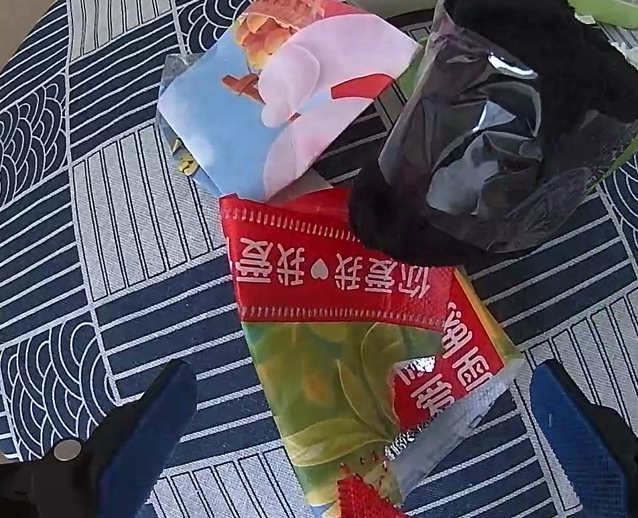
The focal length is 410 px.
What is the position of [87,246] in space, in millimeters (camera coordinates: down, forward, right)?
(-5, 166, -105)

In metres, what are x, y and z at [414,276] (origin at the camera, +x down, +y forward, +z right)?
(0.005, 0.122, 0.029)

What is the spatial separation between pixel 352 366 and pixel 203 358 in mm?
65

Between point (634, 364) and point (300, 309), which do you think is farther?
point (634, 364)

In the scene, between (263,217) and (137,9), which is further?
(137,9)

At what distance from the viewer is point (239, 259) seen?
0.312 ft

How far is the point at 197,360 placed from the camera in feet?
0.490

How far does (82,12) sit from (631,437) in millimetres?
335

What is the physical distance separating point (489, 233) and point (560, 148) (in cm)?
3.0

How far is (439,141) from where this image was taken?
0.089 m

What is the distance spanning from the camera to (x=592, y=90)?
65 mm

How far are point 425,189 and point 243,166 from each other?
2.64 inches

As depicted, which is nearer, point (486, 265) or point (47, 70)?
point (486, 265)

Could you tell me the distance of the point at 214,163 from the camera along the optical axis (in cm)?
13.9

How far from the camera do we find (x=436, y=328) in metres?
0.122

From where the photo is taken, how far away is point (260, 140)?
5.42 inches

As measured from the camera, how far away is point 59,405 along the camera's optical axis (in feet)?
0.498
